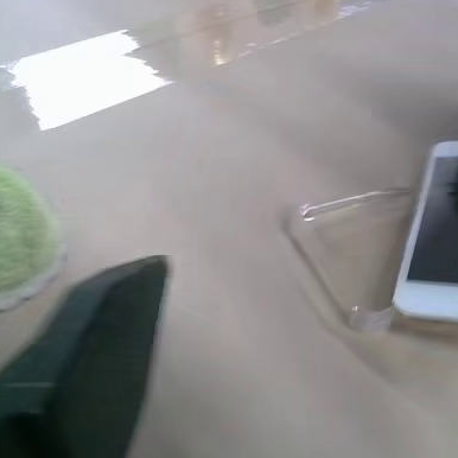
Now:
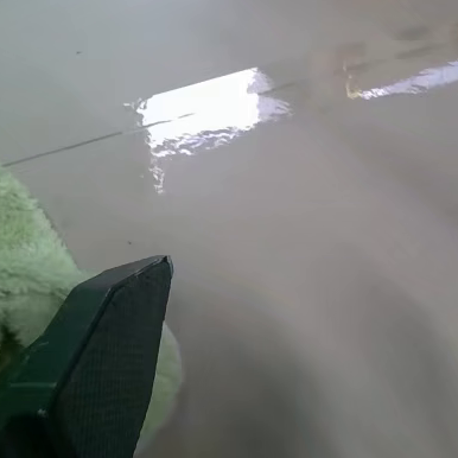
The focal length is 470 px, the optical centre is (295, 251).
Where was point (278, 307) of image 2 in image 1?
[152, 199]
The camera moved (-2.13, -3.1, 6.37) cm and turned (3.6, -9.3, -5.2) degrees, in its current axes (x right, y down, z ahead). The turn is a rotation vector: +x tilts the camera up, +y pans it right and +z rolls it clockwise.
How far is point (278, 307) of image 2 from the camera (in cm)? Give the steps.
Match in image 1: (152, 199)
Lens distortion: small
With the camera's turn undone = (152, 199) rotated by (-3.6, 9.3, 5.2) degrees = (236, 221)
Parallax in y = 221 - 307 = -86 px
Pixels from centre = 221 - 251 = -30 px
Depth = (focal length * move down - pixels from centre * move ahead) / parallax = (470 * (-3.1) - (-30) * 6.37) / (-86) = (-1457 - (-191.1)) / (-86) = -1265.9 / (-86) = 14.7 cm
